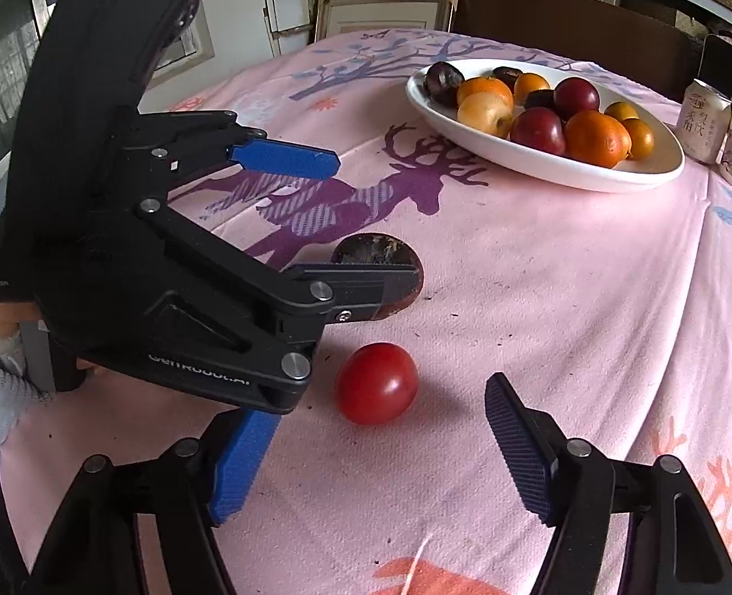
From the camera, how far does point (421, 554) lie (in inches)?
3.66

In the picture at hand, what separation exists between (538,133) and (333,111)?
206 millimetres

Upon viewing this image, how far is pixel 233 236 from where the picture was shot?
20.8 centimetres

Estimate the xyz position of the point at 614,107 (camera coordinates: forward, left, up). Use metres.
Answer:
(0.223, -0.228, 0.176)

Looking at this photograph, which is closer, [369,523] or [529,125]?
[369,523]

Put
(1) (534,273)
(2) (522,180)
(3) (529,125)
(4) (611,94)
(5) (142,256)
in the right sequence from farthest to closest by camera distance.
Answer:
1. (4) (611,94)
2. (2) (522,180)
3. (3) (529,125)
4. (1) (534,273)
5. (5) (142,256)

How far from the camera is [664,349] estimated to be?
0.122 meters

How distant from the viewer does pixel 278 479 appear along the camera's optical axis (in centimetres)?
11.3

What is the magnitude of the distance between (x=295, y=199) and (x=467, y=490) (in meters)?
0.196

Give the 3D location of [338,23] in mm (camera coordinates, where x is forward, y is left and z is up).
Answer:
(1138, 137, 1162)

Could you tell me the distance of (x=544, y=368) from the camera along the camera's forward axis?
0.432 feet

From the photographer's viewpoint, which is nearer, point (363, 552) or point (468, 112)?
point (363, 552)

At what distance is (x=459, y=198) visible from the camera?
205 mm

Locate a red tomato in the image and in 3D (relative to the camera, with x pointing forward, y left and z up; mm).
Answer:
(377,383), at (114, -4, -29)

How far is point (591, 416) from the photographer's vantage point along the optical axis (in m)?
0.114

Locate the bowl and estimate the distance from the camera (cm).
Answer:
(608, 181), 16.4 cm

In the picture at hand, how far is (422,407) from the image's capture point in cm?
12.9

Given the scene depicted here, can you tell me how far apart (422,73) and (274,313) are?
30.3 centimetres

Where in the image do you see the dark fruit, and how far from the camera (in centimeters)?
[377,249], 14.8 centimeters

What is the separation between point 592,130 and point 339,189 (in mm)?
180
